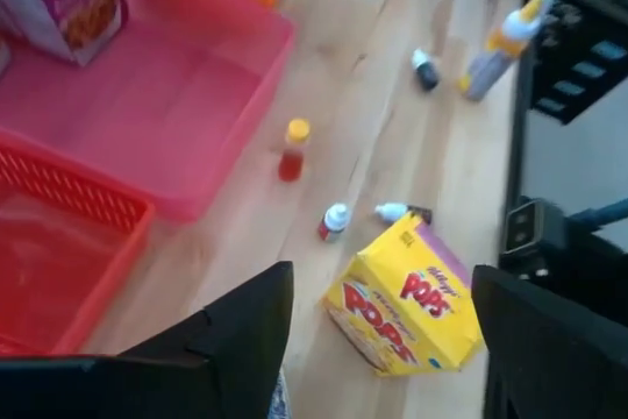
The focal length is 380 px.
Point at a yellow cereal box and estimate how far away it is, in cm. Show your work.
Location: (397, 302)
Endpoints: (362, 251), (461, 367)
Span in the image = sqrt((461 - 362)**2 + (367 - 251)**2) = 153 px
Physical span ~ 6.9 cm
Depth = focal length * physical span / span in the image = 380 * 6.9 / 153 = 17.1 cm
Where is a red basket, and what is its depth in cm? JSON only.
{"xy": [61, 220], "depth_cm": 26.2}
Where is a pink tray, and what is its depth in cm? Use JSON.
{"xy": [151, 115], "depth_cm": 31.4}
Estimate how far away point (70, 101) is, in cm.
30.0
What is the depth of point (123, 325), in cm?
24.9
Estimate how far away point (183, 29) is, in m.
0.35
